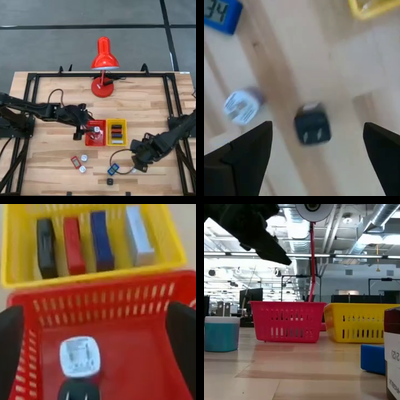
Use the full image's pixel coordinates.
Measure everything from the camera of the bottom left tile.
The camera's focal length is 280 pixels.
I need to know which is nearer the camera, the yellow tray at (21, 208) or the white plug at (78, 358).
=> the white plug
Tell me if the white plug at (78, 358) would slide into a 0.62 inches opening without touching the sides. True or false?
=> false
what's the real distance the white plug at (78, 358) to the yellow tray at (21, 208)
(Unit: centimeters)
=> 16.5 centimeters
